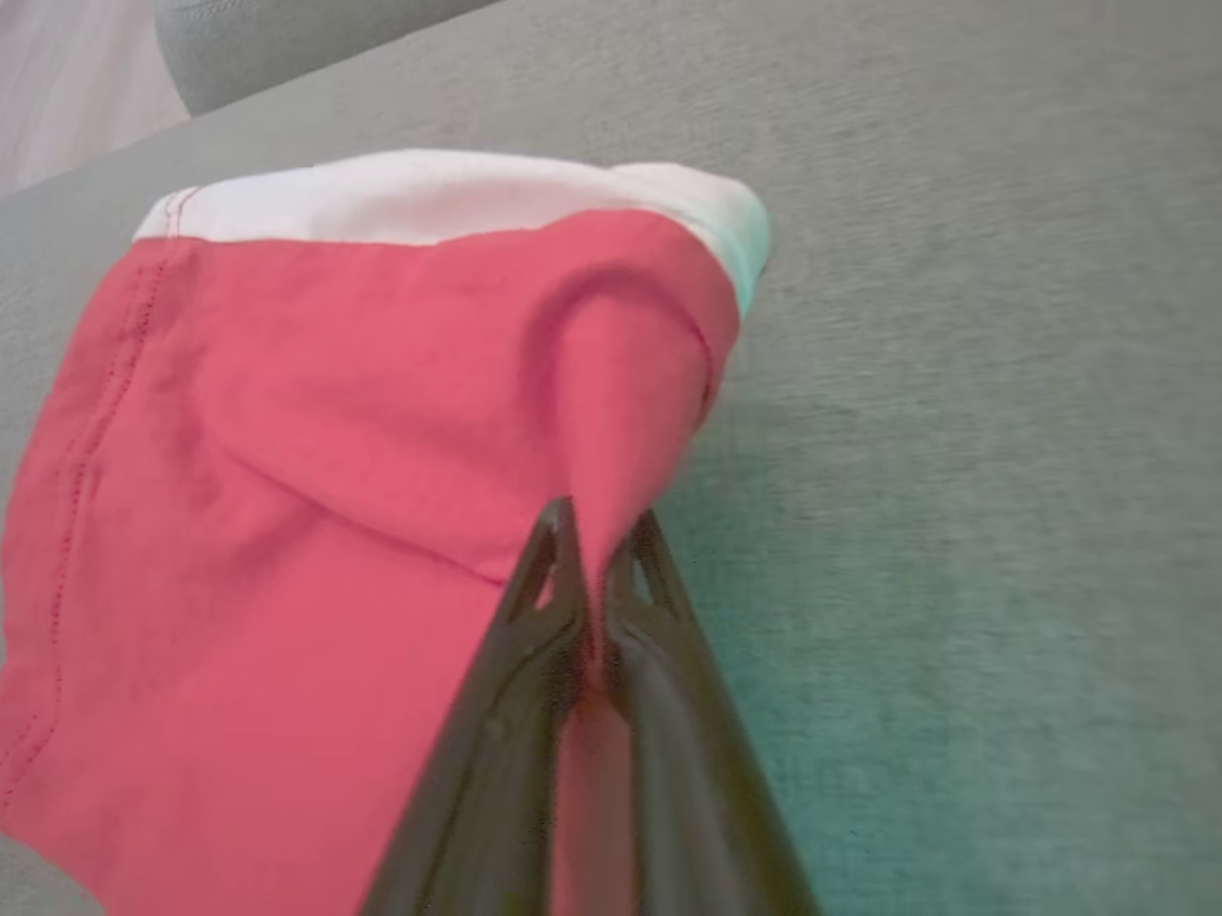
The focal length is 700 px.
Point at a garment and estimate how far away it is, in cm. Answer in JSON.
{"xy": [406, 336], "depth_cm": 13.3}
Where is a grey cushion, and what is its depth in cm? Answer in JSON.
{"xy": [1073, 509], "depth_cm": 13.9}
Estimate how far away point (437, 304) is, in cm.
13.3
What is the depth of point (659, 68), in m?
0.223
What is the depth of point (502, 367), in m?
0.117
